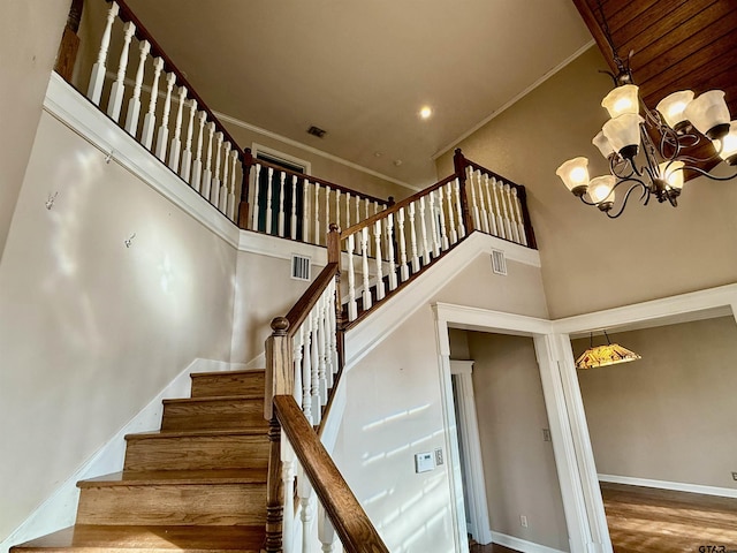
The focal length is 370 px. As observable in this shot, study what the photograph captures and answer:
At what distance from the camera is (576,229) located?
405cm

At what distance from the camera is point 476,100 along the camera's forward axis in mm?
5062

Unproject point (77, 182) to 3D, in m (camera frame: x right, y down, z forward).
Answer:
(-1.49, -0.48, 1.92)

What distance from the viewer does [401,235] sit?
3137mm

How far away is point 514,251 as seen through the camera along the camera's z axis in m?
4.10

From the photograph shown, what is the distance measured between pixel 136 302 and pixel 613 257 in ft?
13.6

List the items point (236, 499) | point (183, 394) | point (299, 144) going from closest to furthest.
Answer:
point (236, 499)
point (183, 394)
point (299, 144)

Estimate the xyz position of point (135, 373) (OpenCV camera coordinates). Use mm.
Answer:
(-1379, 576, 2211)

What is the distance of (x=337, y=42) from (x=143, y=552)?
4.48 meters

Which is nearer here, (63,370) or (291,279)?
(63,370)

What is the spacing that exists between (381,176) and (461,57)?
2546mm

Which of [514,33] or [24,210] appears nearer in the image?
[24,210]

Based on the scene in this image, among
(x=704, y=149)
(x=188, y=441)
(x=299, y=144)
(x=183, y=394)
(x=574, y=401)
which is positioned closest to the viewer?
(x=188, y=441)

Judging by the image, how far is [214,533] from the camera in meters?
1.50

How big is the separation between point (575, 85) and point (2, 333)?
17.7 feet

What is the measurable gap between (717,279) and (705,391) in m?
4.40

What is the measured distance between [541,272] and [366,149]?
322cm

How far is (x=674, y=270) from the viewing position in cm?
333

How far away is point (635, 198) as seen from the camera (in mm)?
3680

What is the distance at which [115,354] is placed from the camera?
2.09 m

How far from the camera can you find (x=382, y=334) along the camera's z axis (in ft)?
9.12

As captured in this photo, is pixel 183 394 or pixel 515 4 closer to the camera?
pixel 183 394

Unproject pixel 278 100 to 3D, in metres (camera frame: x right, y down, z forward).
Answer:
(-1.16, -2.26, 4.81)
